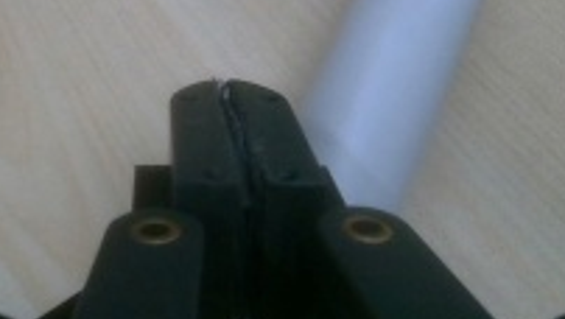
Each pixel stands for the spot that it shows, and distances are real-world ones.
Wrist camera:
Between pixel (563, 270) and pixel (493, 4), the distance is 6.2 cm.
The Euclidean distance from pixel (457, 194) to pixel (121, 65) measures 7.9 cm.
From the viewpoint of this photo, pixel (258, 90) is 10.4 cm away.
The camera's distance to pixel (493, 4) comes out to 15.5 cm.
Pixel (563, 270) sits 13.8 cm from the camera.
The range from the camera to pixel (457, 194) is 14.0 cm.
